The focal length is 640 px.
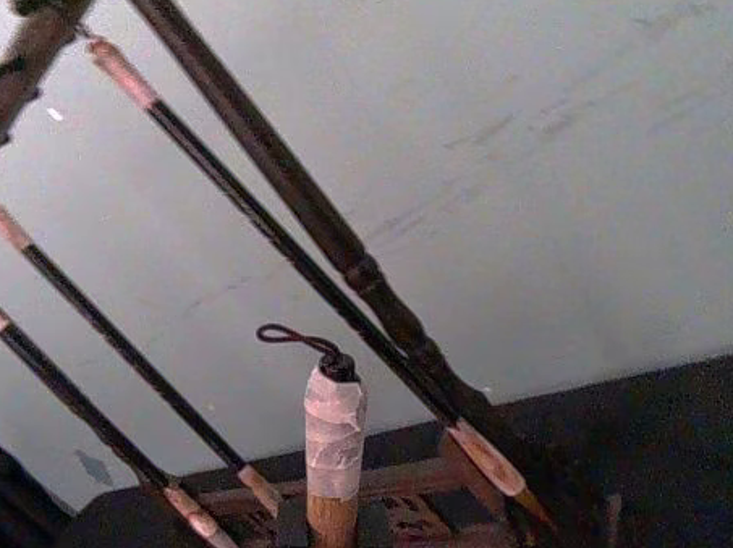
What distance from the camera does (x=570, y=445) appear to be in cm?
39.7

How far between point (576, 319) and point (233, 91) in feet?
0.928

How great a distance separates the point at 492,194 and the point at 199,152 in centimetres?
21.3

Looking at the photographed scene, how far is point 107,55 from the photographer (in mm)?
197

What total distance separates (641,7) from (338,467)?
260 mm

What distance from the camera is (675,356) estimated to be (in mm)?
399

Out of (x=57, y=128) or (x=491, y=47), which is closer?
(x=491, y=47)

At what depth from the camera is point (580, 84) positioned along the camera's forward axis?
0.327 m

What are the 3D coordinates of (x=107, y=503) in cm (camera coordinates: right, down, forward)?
(-36.2, 32.2, 84.0)

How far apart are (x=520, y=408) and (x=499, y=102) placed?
21.9 cm

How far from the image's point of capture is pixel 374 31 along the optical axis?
346 mm

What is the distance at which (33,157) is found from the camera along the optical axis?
50.2cm

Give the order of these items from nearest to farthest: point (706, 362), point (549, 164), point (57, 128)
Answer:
1. point (549, 164)
2. point (706, 362)
3. point (57, 128)

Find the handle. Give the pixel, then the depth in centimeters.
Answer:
(330, 534), 14.3 centimeters

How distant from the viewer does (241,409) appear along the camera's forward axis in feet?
2.021

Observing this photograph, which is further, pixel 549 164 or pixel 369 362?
pixel 369 362

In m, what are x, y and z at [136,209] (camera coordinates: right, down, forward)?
(-0.183, -0.052, 0.496)

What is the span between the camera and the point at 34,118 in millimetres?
475
